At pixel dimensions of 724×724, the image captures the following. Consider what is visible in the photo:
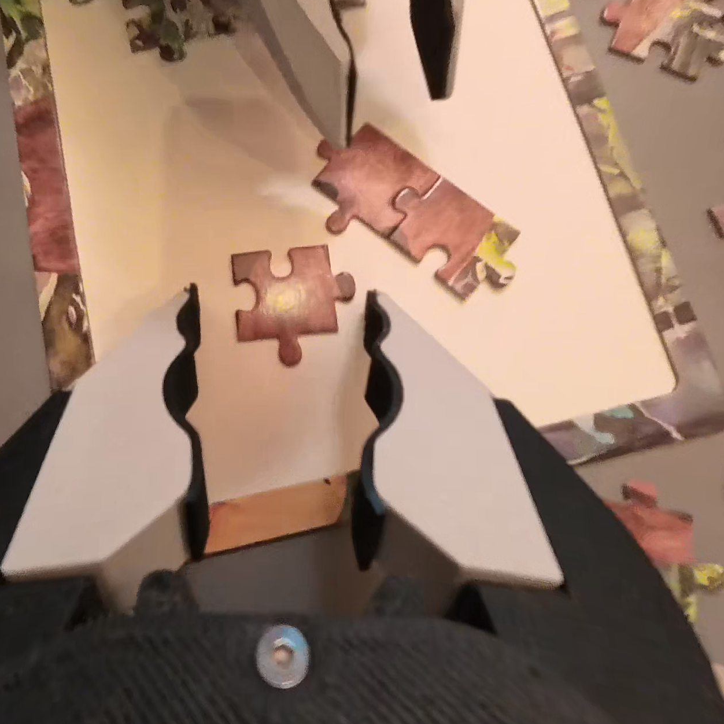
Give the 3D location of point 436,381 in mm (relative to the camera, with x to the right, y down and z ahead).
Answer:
(13, 3, 99)

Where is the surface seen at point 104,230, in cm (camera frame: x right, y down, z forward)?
(-9.3, -4.8, 14.9)

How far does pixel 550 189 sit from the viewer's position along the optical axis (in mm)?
178

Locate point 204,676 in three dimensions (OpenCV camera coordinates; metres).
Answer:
(-0.017, 0.032, 0.048)

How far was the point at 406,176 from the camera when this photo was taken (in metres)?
0.170

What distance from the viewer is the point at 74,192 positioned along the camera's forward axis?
14.9 centimetres

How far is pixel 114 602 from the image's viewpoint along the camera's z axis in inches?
2.44

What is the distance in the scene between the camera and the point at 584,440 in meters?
0.167

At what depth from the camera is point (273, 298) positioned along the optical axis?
156mm

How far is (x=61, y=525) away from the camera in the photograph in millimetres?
62

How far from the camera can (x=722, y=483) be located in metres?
0.173

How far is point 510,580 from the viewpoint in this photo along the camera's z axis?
0.223 ft
